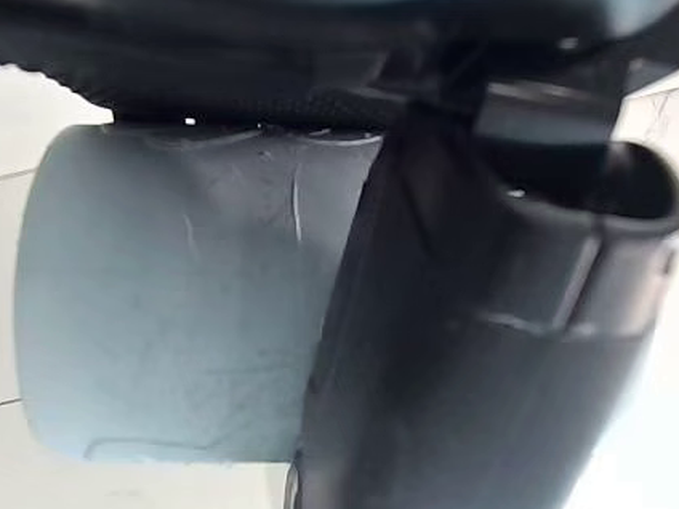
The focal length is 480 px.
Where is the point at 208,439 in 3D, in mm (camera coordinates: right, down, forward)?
(-22, 31, 82)

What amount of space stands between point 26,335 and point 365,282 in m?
0.056

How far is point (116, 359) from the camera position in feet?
0.259

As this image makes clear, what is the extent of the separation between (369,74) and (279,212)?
3.0cm

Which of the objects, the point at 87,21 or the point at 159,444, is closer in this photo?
the point at 87,21

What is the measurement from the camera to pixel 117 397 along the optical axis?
0.079 metres

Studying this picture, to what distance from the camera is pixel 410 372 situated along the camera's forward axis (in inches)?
2.55

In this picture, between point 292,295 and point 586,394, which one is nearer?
point 586,394

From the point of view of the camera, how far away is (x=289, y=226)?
0.275 feet

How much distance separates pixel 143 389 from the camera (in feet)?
0.263

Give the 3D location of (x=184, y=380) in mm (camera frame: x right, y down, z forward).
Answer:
(-26, 21, 81)

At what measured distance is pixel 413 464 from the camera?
0.066m

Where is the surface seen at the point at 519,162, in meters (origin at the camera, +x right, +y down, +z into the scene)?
(0.021, -0.011, 0.058)

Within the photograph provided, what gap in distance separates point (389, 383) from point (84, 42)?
62 millimetres

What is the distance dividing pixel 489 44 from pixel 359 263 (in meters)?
0.033

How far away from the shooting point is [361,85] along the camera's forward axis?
63 millimetres

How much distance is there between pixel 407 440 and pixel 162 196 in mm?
55

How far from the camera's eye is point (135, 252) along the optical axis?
83 millimetres

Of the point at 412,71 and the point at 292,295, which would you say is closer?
the point at 412,71

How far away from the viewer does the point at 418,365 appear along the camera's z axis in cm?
6.4
